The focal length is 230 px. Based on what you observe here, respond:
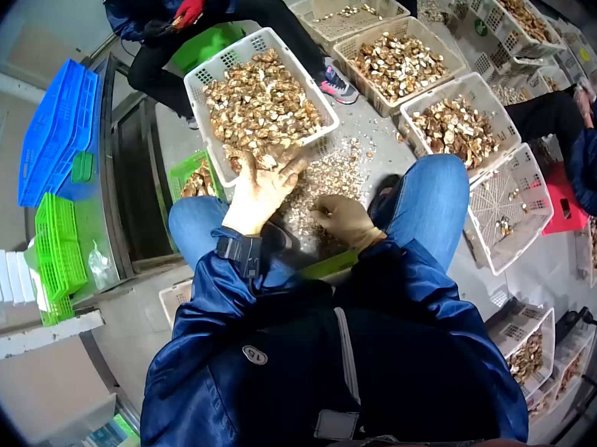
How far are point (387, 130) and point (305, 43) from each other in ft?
1.491

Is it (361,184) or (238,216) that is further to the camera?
(361,184)

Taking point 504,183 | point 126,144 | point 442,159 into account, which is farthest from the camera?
point 126,144

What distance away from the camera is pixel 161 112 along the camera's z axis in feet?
3.229

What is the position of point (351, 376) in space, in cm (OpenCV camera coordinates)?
(4.8, 14.3, 17.9)

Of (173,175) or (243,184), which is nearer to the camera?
(243,184)

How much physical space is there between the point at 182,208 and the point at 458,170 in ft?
1.760

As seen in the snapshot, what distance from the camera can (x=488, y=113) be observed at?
0.676m

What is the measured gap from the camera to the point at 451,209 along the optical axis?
0.337 metres

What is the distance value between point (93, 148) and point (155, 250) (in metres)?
0.629

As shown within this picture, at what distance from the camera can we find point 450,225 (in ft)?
1.127

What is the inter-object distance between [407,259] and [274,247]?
45.6cm

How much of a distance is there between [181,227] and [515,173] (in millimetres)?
1259

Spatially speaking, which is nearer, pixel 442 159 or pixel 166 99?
pixel 442 159

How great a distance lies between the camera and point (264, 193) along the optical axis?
15.63 inches

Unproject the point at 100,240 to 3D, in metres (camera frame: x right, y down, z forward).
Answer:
(-0.578, 0.057, 0.497)

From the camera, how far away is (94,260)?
1.473 feet

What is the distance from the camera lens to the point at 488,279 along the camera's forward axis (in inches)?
27.95

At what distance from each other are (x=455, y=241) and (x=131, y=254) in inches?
47.60

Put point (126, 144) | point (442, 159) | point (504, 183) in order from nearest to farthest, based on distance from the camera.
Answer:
point (442, 159), point (504, 183), point (126, 144)

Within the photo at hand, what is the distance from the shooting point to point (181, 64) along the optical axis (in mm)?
756

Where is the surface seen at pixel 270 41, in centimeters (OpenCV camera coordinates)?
(-9.9, -63.3, 62.5)

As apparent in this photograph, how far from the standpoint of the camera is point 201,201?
459 mm
